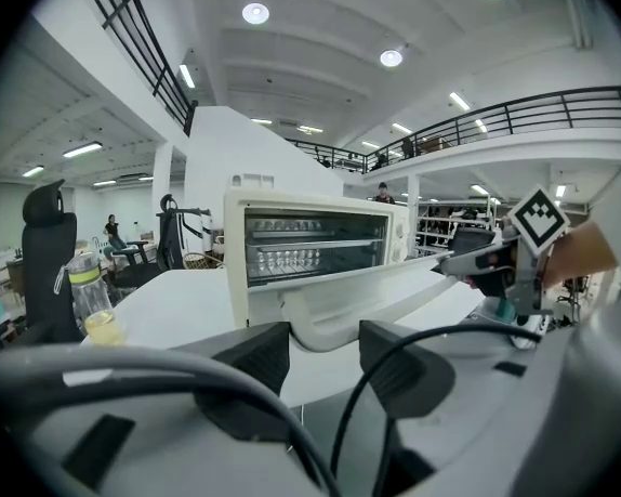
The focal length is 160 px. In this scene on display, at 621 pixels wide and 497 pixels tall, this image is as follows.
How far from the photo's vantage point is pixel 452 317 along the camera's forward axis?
0.33 metres

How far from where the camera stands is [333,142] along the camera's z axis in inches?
281.10

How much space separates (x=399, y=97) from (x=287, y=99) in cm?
423.8

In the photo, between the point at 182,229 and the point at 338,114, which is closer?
the point at 182,229

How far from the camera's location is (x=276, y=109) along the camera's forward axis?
5.63 m

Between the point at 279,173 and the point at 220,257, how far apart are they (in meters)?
2.32

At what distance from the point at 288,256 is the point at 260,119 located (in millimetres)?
8782

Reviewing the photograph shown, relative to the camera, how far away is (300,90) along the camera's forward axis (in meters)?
4.44

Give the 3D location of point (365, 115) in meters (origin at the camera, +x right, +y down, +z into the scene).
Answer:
(2.101, -5.313, 5.069)

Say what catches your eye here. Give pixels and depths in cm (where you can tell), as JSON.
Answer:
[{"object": "oven", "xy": [311, 245], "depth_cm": 29.2}, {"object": "door handle", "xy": [322, 338]}]

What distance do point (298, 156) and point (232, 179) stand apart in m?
1.69

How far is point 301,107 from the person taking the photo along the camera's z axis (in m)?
5.43

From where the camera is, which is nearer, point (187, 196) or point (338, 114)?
point (187, 196)

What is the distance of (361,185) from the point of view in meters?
5.91

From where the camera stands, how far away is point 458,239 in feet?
3.73

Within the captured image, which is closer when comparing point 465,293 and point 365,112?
point 465,293

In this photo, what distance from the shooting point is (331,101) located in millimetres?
4871

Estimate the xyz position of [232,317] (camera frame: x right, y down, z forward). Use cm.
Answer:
(-18.9, 16.7, 36.0)
